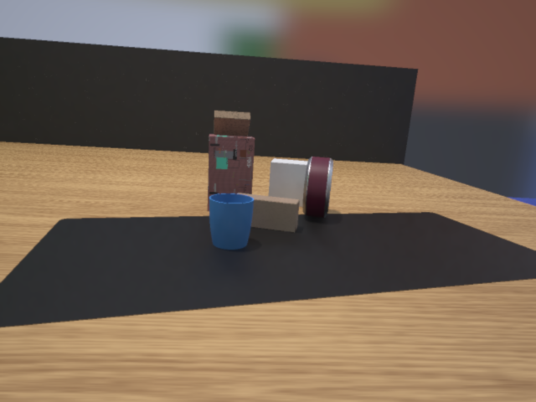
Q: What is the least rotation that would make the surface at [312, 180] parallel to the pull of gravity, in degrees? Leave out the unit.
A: 22
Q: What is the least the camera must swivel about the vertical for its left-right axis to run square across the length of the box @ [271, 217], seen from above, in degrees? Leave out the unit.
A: 78
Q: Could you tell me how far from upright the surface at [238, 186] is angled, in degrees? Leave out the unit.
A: 0
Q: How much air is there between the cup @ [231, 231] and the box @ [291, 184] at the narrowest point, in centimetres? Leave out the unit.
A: 17
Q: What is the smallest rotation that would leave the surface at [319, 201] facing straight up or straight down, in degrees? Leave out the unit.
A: 74
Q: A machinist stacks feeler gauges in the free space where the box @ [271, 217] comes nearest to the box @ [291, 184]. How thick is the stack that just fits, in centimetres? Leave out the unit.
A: 11
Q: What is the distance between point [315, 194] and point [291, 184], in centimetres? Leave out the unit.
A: 10
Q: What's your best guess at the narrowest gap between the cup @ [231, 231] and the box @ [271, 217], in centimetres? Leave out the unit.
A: 4
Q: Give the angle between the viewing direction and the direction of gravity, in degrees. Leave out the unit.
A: 77
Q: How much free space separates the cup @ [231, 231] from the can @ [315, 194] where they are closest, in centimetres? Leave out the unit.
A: 11
